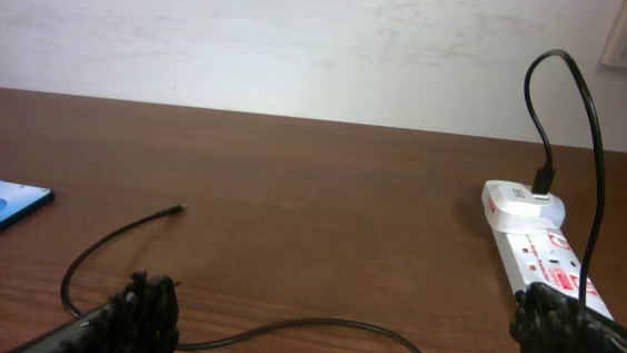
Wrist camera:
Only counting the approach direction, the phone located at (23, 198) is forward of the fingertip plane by 24.9cm.
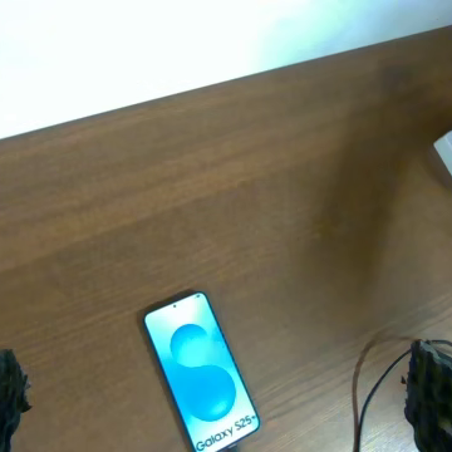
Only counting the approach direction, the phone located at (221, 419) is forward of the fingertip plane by 22.1cm.
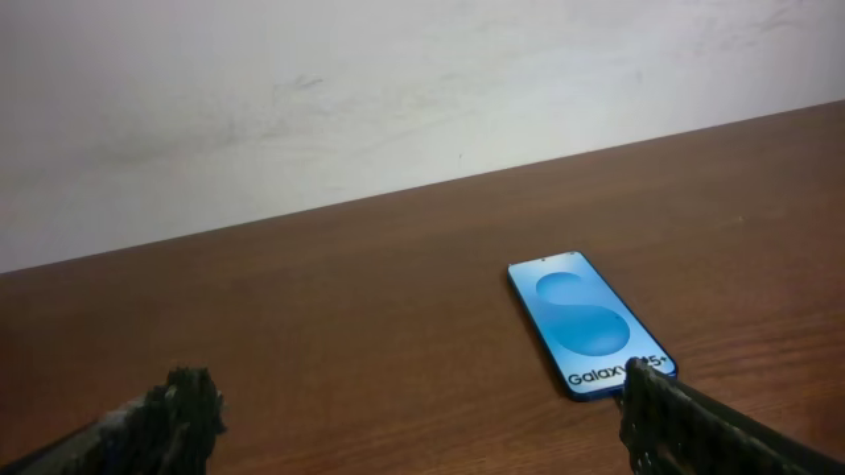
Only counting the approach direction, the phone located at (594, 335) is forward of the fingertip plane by 18.6cm.
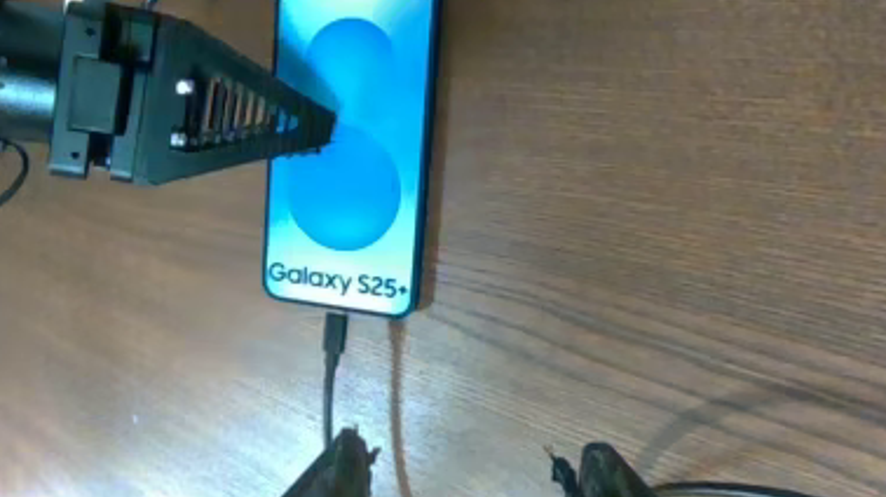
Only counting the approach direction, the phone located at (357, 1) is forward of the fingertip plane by 26.8cm.
